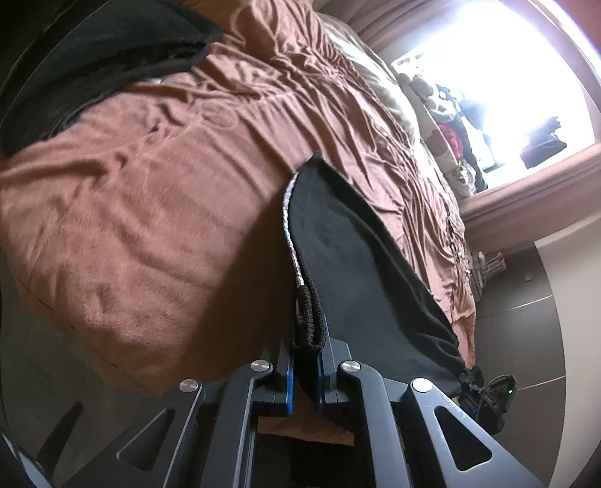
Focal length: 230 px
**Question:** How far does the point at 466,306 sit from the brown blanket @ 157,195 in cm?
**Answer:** 100.9 centimeters

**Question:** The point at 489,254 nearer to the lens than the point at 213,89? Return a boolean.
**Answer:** false

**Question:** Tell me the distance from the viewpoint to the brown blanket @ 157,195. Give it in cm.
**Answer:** 15.9 centimeters

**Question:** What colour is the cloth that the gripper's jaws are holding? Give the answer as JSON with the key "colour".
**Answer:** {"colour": "black"}

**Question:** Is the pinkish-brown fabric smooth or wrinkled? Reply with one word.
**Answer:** Wrinkled

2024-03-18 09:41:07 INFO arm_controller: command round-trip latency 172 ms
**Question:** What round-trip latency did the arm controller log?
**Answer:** The arm controller logged a round-trip latency of 172 ms.

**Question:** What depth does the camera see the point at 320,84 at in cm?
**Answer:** 45.0 centimeters

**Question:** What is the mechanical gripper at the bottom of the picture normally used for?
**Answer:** It is used for grasping and holding objects.

